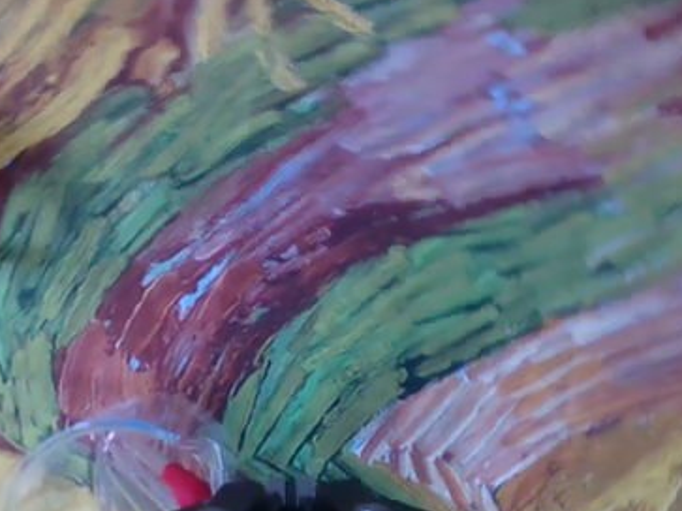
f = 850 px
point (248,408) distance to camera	16.4 in
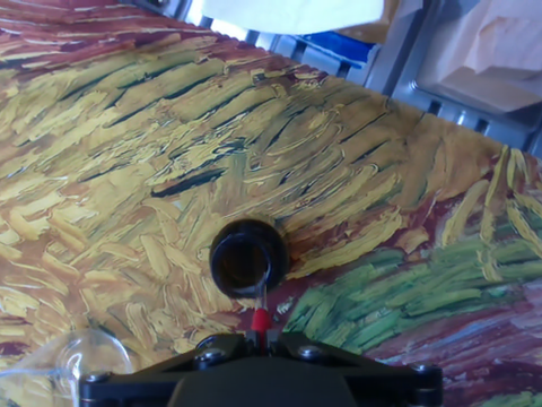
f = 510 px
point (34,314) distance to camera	17.0 in
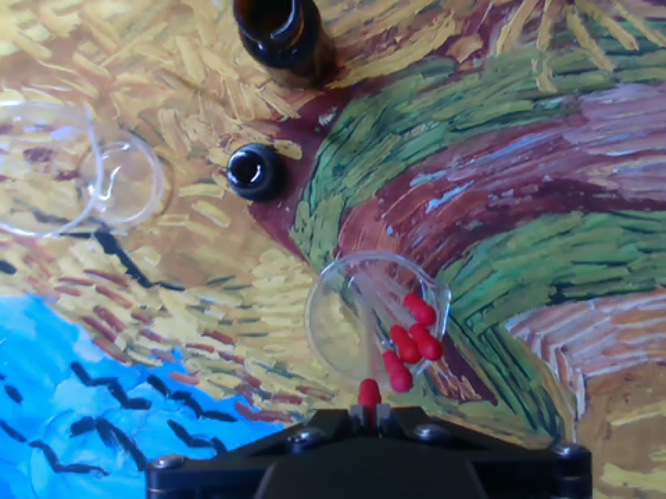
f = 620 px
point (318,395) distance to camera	19.5 in
